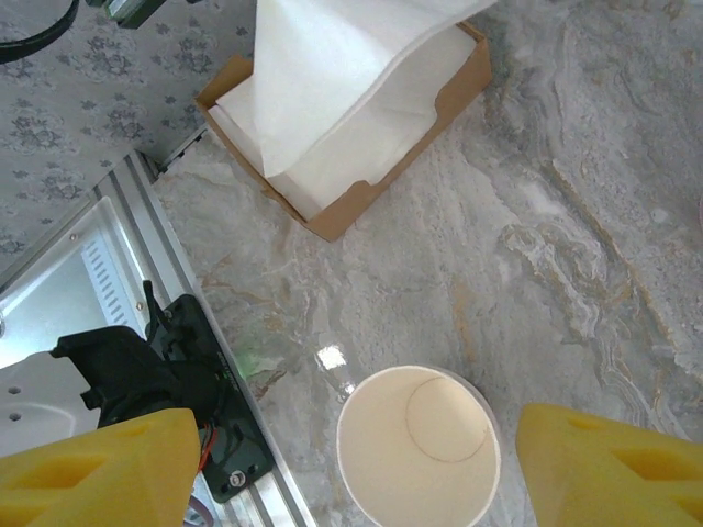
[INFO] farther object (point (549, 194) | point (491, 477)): point (549, 194)
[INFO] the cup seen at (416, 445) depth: 12.8 inches
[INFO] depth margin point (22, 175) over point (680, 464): 16.3 inches
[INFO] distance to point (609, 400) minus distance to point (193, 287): -6.2 inches
